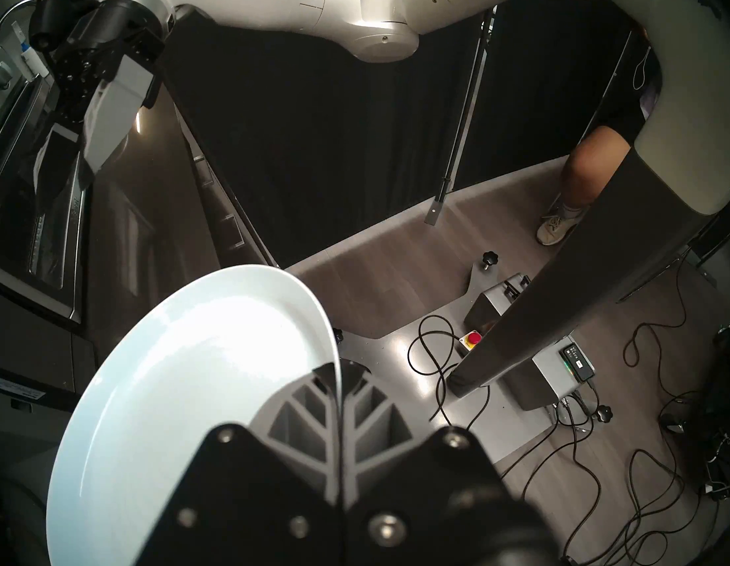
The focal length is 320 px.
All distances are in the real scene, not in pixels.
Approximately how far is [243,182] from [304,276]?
57.7cm

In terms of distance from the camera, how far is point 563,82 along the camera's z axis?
1.183 meters

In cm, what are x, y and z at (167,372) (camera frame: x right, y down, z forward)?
(-11.6, 5.3, 17.4)

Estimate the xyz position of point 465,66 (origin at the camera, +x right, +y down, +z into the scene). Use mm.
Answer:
(326, -688, 966)

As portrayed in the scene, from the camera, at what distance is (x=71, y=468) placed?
0.134m

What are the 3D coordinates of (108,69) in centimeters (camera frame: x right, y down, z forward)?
(-15.5, -13.2, 15.5)

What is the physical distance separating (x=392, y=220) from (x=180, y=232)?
44.93 inches

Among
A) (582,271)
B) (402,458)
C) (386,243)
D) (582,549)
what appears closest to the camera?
(402,458)

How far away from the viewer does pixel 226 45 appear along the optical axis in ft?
1.876

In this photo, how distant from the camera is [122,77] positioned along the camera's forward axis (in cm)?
16.4

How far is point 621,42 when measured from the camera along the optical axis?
1.074m

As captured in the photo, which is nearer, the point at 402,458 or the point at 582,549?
the point at 402,458

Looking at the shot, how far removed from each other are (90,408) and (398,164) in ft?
3.958

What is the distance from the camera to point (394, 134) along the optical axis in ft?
3.494

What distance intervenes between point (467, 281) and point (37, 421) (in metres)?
1.388

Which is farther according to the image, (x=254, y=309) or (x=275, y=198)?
(x=275, y=198)

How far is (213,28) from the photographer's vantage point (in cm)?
53.8

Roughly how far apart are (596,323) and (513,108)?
0.948 meters

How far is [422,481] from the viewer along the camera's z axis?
6.1 centimetres

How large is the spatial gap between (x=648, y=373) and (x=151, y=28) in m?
1.756

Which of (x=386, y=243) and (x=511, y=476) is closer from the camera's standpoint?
(x=511, y=476)

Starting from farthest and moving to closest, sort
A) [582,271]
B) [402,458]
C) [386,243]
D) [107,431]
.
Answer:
[386,243] → [582,271] → [107,431] → [402,458]

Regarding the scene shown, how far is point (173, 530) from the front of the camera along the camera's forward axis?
0.047 m
